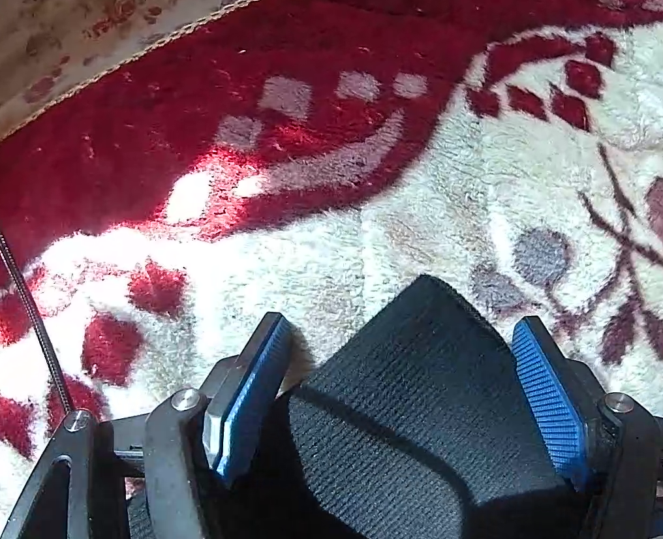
(1) camera to the spot at pixel (313, 310) distance pls
A) 24.8 centimetres B) 47.4 centimetres C) 13.0 centimetres
Solution: C
(2) How much more depth does the spot at pixel (96, 14) have than the spot at pixel (158, 146)?
A) 11.2 centimetres B) 6.7 centimetres C) 4.0 centimetres
Solution: B
(3) Order the spot at pixel (158, 207) and the spot at pixel (455, 20) by distance to the camera: which is closest?
A) the spot at pixel (158, 207) B) the spot at pixel (455, 20)
Solution: A
(4) Let me know the depth of the spot at pixel (307, 339).
A) 18.5 centimetres B) 8.7 centimetres C) 12.6 centimetres D) 5.9 centimetres
Solution: C
